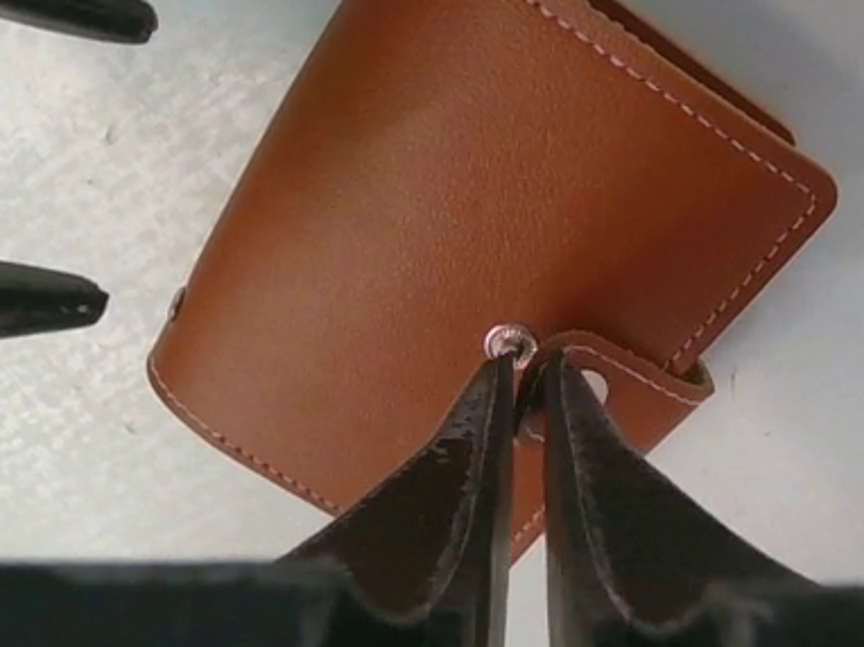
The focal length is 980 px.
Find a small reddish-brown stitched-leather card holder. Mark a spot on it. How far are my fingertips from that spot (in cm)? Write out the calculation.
Where the fingertips would meet: at (527, 378), depth ≈ 14.9 cm
Small reddish-brown stitched-leather card holder: at (512, 170), depth ≈ 14.4 cm
Forward = object depth - fingertip depth = 14.4 - 14.9 = -0.5 cm
Right of the fingertips ≈ -0.2 cm
Down from the fingertips ≈ -3.1 cm
Total distance = √(forward² + right² + down²) = √((-0.5)² + (-0.2)² + (-3.1)²) = 3.1 cm
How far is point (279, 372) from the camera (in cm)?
16.8
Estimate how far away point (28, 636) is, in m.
0.032
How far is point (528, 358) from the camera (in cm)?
15.5
